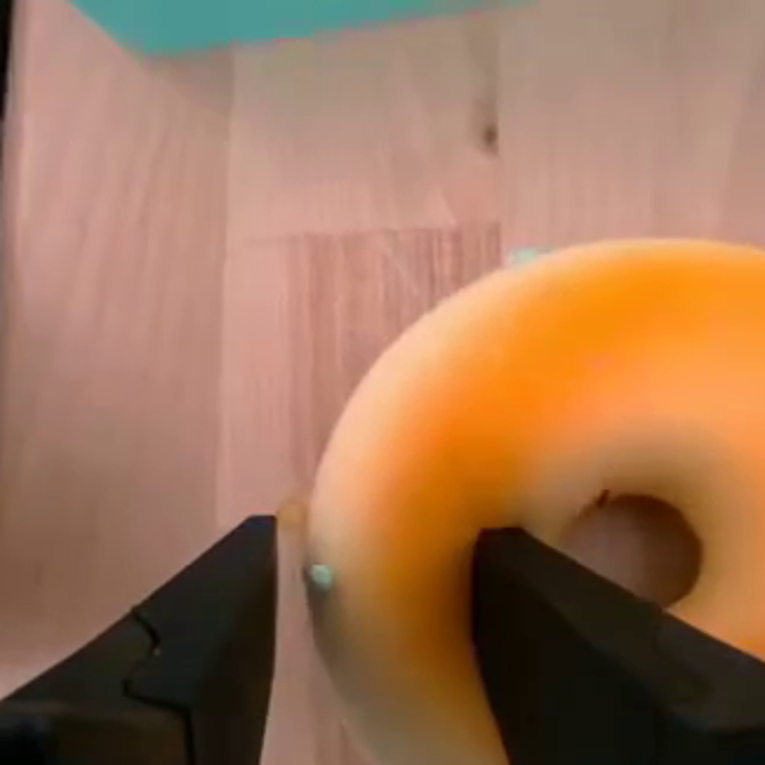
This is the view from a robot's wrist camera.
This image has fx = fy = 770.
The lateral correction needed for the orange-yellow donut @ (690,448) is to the right.
